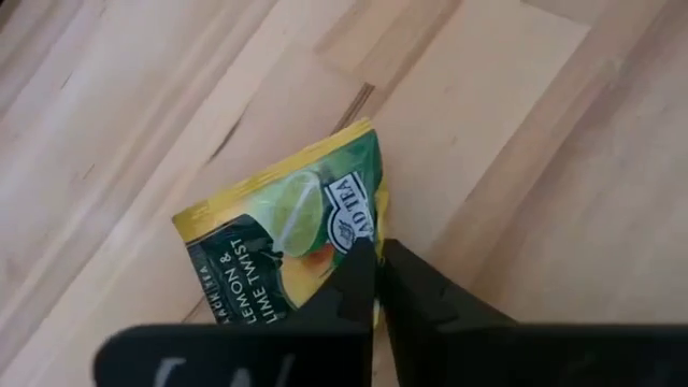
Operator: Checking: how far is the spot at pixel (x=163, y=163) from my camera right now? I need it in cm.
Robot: around 13.7 centimetres
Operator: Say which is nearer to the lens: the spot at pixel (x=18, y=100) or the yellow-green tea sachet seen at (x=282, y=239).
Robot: the yellow-green tea sachet seen at (x=282, y=239)
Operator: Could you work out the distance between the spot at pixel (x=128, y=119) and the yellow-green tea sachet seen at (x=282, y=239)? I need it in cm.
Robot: around 9.7 centimetres
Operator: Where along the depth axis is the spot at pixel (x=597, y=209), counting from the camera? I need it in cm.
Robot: around 9.4 centimetres
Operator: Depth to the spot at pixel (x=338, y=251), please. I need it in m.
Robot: around 0.103 metres
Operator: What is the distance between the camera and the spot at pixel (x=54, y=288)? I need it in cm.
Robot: around 14.1 centimetres
